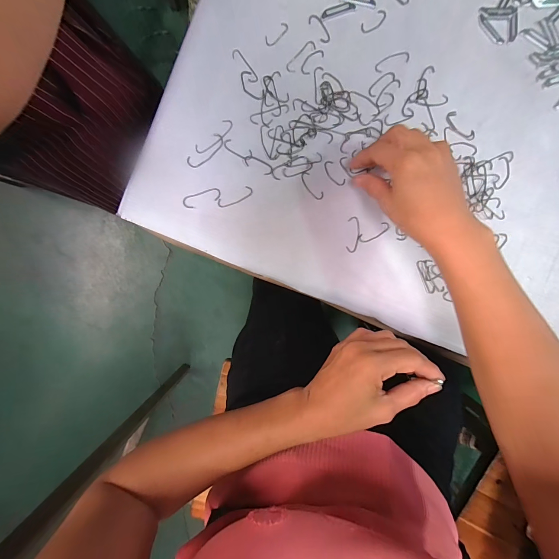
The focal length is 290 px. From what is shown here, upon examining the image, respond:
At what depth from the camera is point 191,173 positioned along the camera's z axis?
1.091ft

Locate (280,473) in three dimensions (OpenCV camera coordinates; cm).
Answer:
(0.1, 20.1, 30.1)

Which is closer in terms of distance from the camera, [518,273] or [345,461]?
[345,461]

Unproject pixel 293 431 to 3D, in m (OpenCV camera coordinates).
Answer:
(0.012, 0.130, 0.249)

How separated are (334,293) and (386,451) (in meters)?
0.179

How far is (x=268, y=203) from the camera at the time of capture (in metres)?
0.335

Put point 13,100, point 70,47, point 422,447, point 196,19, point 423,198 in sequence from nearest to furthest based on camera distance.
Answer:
point 13,100 < point 423,198 < point 70,47 < point 196,19 < point 422,447

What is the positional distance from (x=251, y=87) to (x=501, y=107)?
28.5 cm

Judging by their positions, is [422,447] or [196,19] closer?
[196,19]

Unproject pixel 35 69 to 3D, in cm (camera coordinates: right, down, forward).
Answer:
(-16.1, -13.9, 19.2)

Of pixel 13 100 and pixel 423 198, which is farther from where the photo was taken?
pixel 423 198

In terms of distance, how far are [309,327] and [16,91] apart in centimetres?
39.1

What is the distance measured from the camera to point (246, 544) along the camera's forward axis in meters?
0.178

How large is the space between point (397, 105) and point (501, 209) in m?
0.169

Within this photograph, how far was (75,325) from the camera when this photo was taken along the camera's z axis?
1.180 meters

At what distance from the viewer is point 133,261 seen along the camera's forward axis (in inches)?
42.44

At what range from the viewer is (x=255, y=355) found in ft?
1.504

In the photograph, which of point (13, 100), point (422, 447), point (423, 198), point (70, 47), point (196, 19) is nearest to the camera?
point (13, 100)

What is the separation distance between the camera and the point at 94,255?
108.6 centimetres

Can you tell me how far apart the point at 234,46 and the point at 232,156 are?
0.121m

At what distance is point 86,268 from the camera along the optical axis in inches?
43.15

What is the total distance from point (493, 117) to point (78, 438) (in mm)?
1673

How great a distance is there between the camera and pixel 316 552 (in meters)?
0.183
